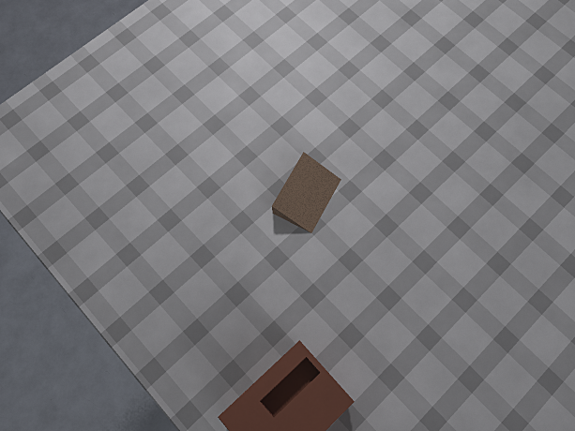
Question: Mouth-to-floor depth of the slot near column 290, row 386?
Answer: 1.6 cm

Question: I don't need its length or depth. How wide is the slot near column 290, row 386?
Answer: 2.0 cm

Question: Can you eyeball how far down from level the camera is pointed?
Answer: 71°

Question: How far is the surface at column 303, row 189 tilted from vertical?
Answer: 64°

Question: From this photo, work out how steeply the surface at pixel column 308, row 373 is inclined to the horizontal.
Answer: 0°

